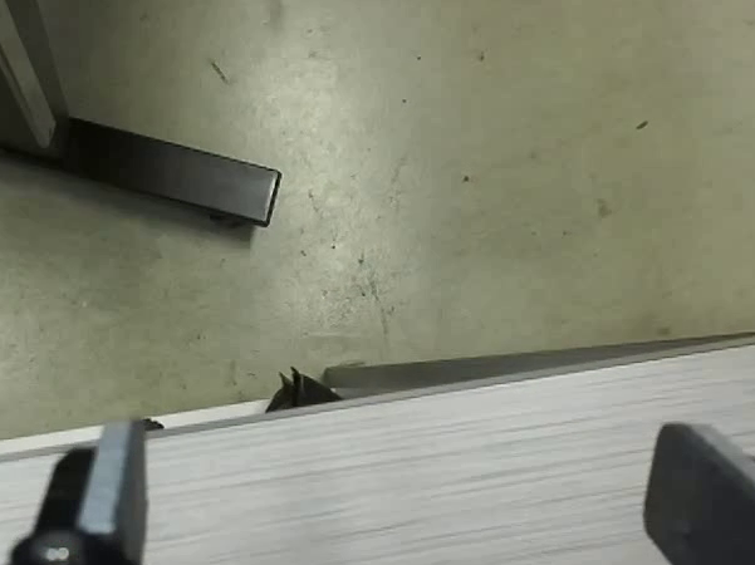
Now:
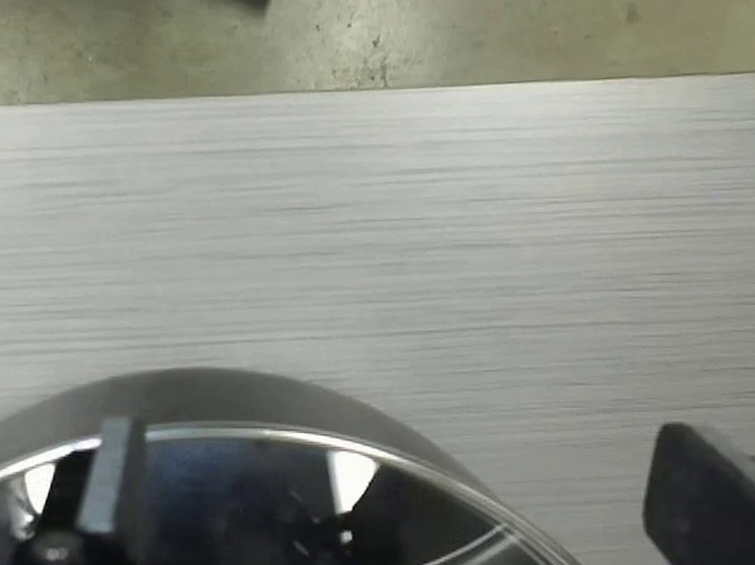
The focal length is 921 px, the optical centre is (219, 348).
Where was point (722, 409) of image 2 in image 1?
out of view
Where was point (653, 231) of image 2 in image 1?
hidden
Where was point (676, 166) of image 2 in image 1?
out of view
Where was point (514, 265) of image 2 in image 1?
out of view
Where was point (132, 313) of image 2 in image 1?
out of view
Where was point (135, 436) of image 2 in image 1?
on the gripper
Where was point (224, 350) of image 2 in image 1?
out of view
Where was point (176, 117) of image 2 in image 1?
[219, 447]
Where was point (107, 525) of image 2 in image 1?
on the gripper
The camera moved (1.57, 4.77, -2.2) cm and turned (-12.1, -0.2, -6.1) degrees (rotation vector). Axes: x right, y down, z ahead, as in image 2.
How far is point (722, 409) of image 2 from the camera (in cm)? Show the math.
Match in image 1: out of view, so can't triangulate
Depth by eye ≈ 33.3 cm
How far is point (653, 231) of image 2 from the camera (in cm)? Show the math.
Match in image 1: hidden, so can't triangulate
Depth by eye ≈ 32.2 cm
